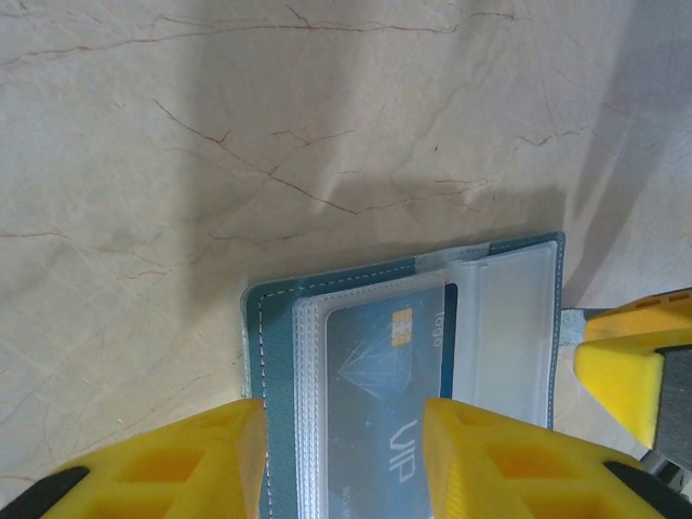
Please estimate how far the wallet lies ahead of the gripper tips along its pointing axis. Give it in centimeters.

3

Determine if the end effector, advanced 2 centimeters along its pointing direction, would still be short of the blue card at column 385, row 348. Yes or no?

Yes

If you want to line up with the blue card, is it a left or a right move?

right

